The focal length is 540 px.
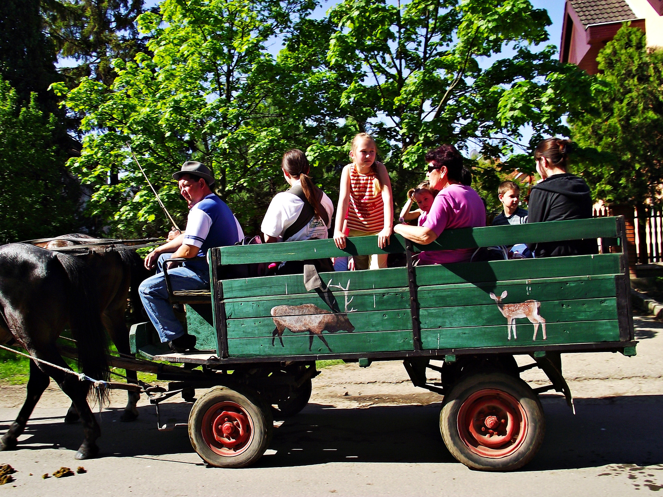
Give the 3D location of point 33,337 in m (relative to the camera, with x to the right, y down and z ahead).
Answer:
(-2.46, 0.73, 4.46)

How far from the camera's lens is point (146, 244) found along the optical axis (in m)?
5.50

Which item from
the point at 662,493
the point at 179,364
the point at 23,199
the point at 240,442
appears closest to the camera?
the point at 662,493

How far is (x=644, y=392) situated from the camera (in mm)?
5461

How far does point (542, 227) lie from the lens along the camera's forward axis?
135 inches

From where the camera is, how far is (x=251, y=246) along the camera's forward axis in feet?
12.4

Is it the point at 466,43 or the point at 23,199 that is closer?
the point at 466,43

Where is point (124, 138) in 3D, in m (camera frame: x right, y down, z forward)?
(-3.06, -1.64, 8.02)

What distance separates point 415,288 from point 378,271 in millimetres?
272

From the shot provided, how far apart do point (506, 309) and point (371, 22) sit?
6.33 m

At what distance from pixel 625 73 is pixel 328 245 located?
1088 cm

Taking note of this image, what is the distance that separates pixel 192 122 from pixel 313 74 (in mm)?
2122

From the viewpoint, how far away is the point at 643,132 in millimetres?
11164

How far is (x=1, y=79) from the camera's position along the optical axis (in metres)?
11.3

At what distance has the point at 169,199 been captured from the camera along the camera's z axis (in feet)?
25.6

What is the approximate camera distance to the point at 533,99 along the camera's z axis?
25.6 ft

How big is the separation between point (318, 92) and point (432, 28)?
2.28 m

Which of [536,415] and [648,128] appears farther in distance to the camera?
[648,128]

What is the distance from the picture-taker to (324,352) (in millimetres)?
3730

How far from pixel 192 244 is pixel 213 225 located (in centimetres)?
28

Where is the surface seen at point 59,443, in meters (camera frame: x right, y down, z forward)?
(-2.36, 1.69, 4.68)

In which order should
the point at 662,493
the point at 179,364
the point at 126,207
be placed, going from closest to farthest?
the point at 662,493, the point at 179,364, the point at 126,207

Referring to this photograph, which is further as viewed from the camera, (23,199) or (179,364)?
(23,199)
